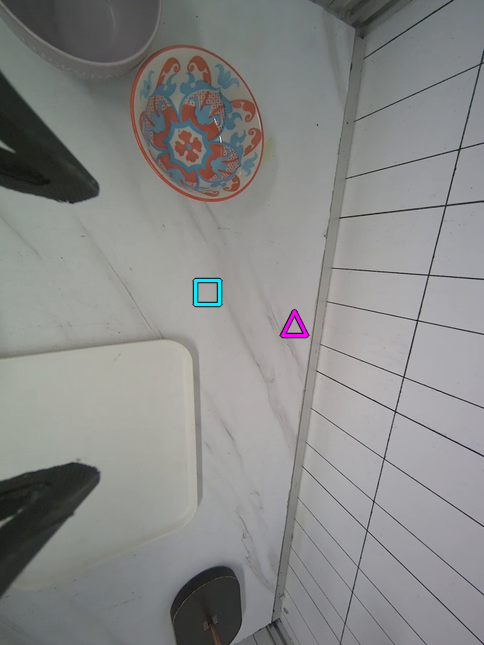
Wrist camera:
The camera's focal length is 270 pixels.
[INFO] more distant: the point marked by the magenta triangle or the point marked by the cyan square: the point marked by the magenta triangle
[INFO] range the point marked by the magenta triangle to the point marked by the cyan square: 14.6 centimetres
